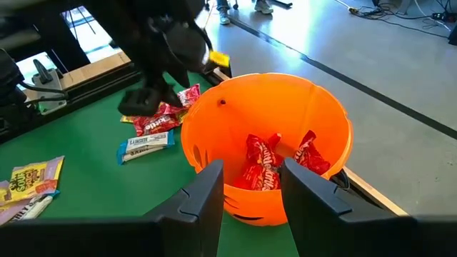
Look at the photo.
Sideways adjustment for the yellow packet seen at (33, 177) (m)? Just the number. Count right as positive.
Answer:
-0.344
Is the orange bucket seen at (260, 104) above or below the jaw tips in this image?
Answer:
above
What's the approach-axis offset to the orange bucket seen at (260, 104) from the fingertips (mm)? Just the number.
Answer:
227
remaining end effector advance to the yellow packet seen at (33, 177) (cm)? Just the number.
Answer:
23.4
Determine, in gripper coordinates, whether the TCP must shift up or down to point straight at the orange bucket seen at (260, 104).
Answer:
down
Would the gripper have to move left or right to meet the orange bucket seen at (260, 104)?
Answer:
right
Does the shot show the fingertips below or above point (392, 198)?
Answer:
above
